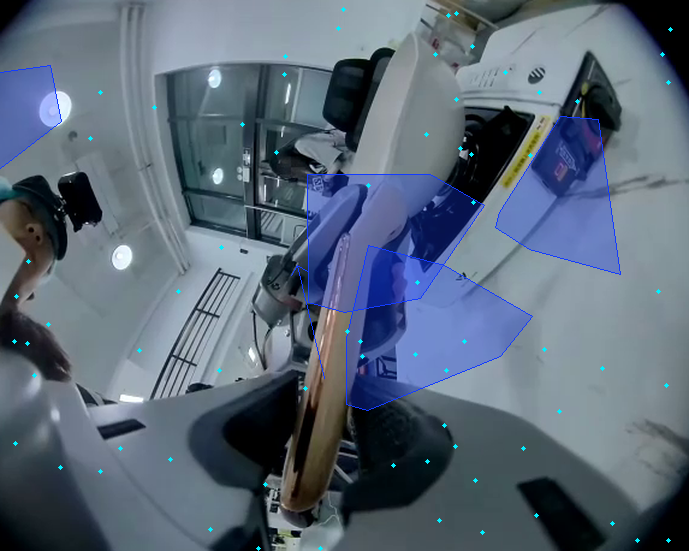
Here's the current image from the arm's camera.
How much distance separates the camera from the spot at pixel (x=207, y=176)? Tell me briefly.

Approximately 291 cm.

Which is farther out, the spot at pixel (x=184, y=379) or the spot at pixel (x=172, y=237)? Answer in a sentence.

I'd go with the spot at pixel (x=172, y=237).

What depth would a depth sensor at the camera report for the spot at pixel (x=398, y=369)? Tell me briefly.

34 cm, roughly.

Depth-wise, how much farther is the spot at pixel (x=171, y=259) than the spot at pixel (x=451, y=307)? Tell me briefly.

Something like 335 cm.

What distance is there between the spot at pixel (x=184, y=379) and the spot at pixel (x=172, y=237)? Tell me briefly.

About 333 cm, straight-line.

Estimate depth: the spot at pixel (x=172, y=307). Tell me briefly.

330 cm, roughly.

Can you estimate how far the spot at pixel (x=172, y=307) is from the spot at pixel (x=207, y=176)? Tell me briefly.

~322 cm

